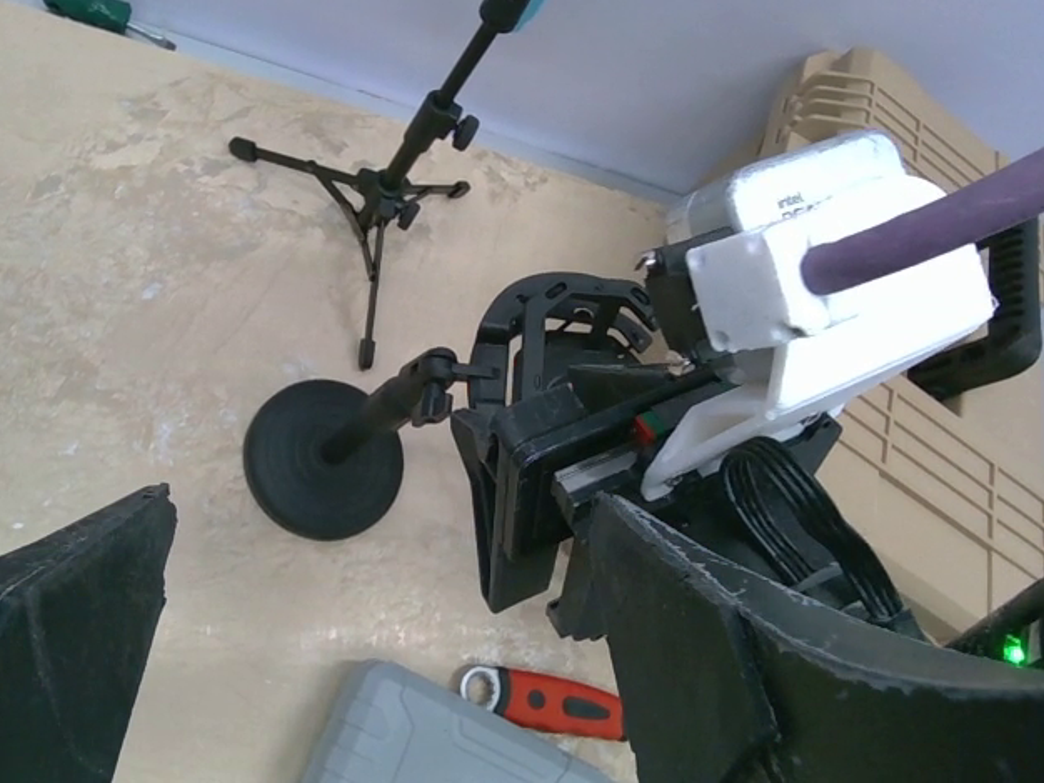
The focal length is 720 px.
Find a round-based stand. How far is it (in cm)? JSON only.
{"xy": [324, 498], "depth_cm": 47.1}
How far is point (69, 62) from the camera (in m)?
0.512
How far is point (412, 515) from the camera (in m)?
0.504
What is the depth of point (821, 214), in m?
0.110
